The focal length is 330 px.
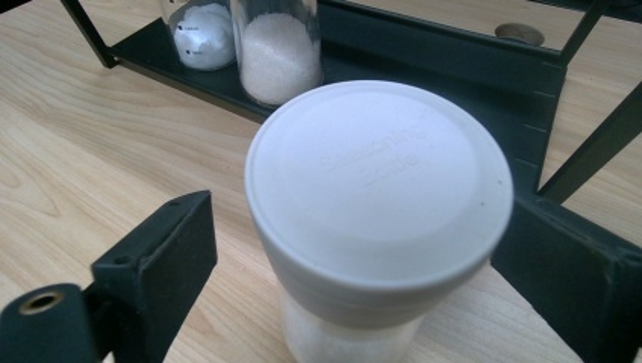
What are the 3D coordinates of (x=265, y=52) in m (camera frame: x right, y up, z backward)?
(-0.038, 0.089, -0.226)

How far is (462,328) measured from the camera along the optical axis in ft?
0.59

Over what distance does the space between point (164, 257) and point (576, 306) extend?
0.279 ft

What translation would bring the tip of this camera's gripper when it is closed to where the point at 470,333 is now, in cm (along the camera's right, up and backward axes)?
(7.2, -7.6, -6.6)

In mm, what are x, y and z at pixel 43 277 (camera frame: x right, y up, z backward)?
(-168, -58, -198)

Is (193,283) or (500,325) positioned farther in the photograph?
(500,325)

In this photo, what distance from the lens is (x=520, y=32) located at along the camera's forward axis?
358 millimetres

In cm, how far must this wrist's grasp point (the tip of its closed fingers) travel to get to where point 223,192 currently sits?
14.3

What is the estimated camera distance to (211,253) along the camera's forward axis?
3.57 inches

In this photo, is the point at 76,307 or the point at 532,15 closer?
the point at 76,307

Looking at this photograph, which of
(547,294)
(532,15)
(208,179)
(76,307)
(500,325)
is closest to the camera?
(76,307)

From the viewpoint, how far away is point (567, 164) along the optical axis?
157 mm

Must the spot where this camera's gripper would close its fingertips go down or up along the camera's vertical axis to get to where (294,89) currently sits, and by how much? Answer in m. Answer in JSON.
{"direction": "up", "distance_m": 0.075}

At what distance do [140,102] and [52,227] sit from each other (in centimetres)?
12.7

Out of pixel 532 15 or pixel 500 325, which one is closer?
pixel 500 325

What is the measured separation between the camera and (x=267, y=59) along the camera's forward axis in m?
0.23

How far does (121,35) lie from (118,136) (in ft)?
0.54

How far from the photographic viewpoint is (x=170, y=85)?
30.0cm

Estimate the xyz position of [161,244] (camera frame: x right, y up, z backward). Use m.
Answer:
(-0.032, -0.013, -0.067)

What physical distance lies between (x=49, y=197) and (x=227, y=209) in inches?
5.11

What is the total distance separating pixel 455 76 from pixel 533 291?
0.25m

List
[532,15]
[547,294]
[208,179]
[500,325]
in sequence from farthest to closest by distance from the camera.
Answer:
[532,15] > [208,179] > [500,325] > [547,294]

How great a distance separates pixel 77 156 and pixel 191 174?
0.313ft

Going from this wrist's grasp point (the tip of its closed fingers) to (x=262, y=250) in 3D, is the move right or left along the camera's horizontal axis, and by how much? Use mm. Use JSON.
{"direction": "left", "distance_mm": 45}

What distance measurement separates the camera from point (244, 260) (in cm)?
20.2

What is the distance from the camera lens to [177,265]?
0.07m

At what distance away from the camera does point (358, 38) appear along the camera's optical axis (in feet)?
1.07
